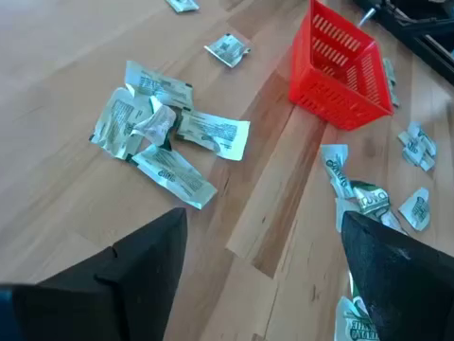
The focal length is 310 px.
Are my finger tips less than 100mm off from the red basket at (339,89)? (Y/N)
N
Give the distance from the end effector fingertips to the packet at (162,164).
140mm
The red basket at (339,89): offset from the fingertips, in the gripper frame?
right: 90mm, up: 29mm and forward: 231mm
